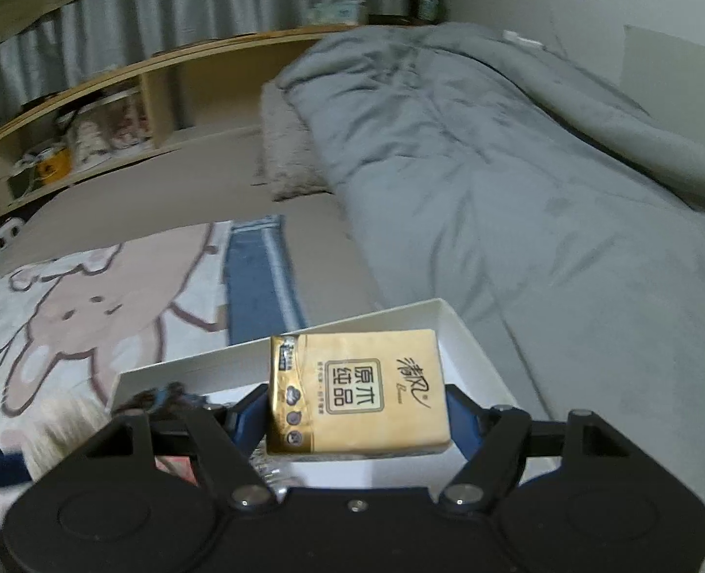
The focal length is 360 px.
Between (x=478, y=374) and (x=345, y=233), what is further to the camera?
(x=345, y=233)

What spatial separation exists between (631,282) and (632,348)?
55 mm

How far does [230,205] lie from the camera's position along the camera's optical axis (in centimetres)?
68.4

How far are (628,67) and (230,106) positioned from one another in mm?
1209

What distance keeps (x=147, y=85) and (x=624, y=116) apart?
3.687 ft

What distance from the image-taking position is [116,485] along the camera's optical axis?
4.9 cm

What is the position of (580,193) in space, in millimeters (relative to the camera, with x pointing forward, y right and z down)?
(291, 218, -92)

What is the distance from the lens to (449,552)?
0.040 m

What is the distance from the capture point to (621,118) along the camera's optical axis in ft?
1.190

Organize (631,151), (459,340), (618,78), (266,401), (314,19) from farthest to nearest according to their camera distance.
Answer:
(314,19) > (618,78) > (631,151) > (459,340) > (266,401)

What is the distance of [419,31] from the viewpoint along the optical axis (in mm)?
709

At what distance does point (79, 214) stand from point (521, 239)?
94.0 cm

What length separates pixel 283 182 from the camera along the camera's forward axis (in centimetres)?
68.0

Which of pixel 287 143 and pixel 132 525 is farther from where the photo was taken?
pixel 287 143

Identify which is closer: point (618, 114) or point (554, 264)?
point (554, 264)

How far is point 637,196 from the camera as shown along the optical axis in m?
0.292

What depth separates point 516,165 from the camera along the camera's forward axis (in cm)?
35.6

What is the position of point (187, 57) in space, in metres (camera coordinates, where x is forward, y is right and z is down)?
(0.787, -0.461, -0.643)

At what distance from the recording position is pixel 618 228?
0.241 m

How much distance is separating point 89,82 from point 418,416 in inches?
47.59

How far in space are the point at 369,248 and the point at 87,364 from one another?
38.0 centimetres

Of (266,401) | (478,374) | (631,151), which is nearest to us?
(266,401)

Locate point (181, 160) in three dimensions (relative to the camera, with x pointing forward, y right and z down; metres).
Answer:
(0.878, -0.472, -0.351)
